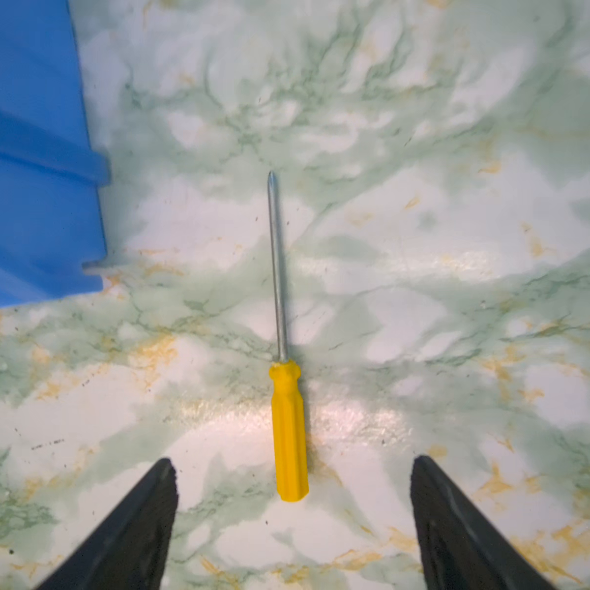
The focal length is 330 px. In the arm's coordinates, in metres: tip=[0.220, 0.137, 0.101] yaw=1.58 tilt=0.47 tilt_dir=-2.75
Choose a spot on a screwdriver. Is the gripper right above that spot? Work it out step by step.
Screwdriver: at (283, 371)
Going straight down, the gripper lands at: (309, 375)
Offset right in the picture ≈ -0.013 m
Offset up in the picture ≈ 0.004 m
Picture right, in the arm's axes = (cos(yaw), sin(yaw)) = (cos(1.58), sin(1.58)) = (-0.009, 1.000)
Picture up, in the arm's axes = (-sin(yaw), cos(yaw)) = (-1.000, -0.009)
Move = offset right · picture right + offset up · picture up = -0.013 · (-0.009, 1.000) + 0.004 · (-1.000, -0.009) = (-0.004, -0.013) m
New position = tip + move = (0.220, 0.137) + (-0.004, -0.013) = (0.216, 0.124) m
Distance to move = √((-0.004)² + (-0.013)²) = 0.014 m
Lined up (within 0.02 m)? 0.014 < 0.02, so yes
